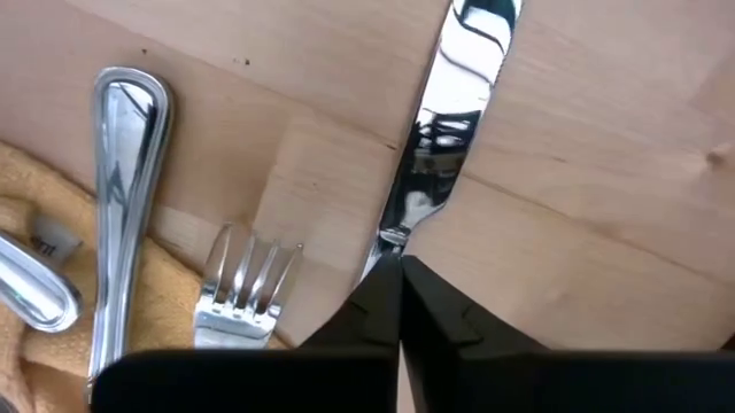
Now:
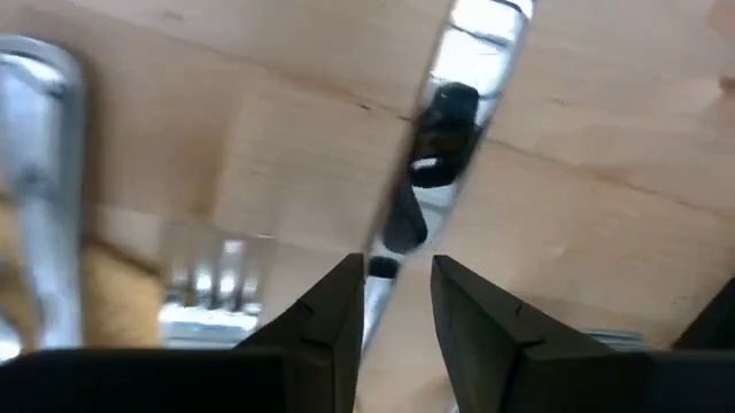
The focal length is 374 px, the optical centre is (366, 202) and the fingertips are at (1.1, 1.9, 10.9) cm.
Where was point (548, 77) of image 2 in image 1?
[548, 136]
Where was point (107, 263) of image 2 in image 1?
[157, 256]
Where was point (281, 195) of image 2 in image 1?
[311, 213]
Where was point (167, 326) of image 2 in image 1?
[198, 318]
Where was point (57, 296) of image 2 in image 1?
[115, 279]
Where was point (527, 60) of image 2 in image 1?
[530, 120]
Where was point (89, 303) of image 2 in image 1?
[136, 290]
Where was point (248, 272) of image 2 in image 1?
[279, 276]
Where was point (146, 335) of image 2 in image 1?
[178, 324]
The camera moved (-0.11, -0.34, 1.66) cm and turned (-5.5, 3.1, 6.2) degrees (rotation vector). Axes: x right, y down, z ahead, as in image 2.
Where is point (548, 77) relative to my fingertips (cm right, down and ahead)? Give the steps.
Match in image 1: (548, 136)
Lens distortion: small
Corrected for the turn = (548, 136) rotated by (5.5, -3.1, -6.2) degrees = (518, 82)
Parallax in x = 518 - 548 = -30 px
Pixels from centre = 518 - 366 = 152 px
Depth = (focal length * move right - pixels from centre * move ahead) / parallax = (374 * (-0.11) - 152 * 1.66) / (-30) = (-41.14 - 252.32) / (-30) = -293.46 / (-30) = 9.8 cm
Right of the camera = (x - centre x) * depth / focal length = (548 - 366) * 9.8 / 374 = 4.8 cm
Down from the camera = (y - centre y) * depth / focal length = (77 - 202) * 9.8 / 374 = -3.3 cm
From the fingertips = (right, down, depth) - fingertips = (4.8, -3.3, 9.8) - (1.1, 1.9, 10.9) = (3.7, -5.2, -1.1) cm
Between the fingers? no
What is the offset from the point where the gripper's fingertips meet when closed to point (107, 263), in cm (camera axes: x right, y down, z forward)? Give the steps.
Match in image 1: (157, 256)
Lens distortion: small
Corrected for the turn = (157, 256) rotated by (5.5, -3.1, -6.2) degrees = (138, 245)
Parallax in x = 138 - 107 = 31 px
Pixels from centre = 138 - 366 = -228 px
Depth = (focal length * move right - pixels from centre * move ahead) / parallax = (374 * (-0.11) - (-228) * 1.66) / 31 = (-41.14 - (-378.48)) / 31 = 337.34 / 31 = 10.9 cm
Right of the camera ~ -7.7 cm
Down from the camera ~ 1.8 cm
From the fingertips = (right, down, depth) - fingertips = (-7.7, 1.8, 10.9) - (1.1, 1.9, 10.9) = (-8.8, -0.1, 0.0) cm
Between the fingers? no
